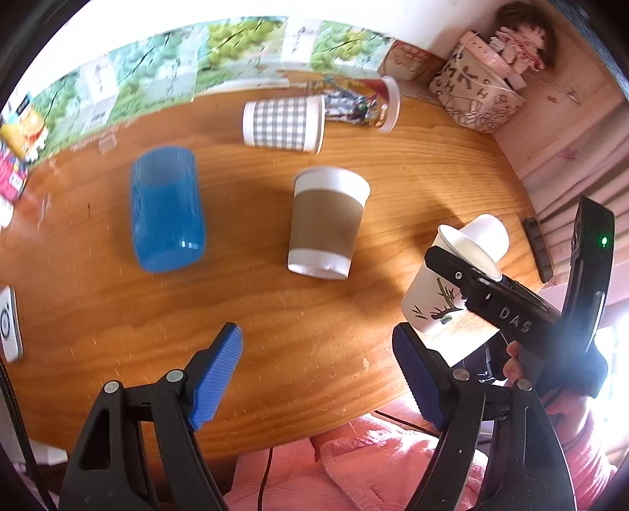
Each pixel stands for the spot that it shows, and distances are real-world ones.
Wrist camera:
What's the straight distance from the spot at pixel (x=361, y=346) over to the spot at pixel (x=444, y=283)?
Approx. 10.0 centimetres.

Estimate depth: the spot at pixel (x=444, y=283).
Approx. 17.2 centimetres.

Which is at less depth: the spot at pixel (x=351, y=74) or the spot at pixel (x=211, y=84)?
The spot at pixel (x=211, y=84).

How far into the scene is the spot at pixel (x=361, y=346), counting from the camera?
Approx. 22.1 centimetres.

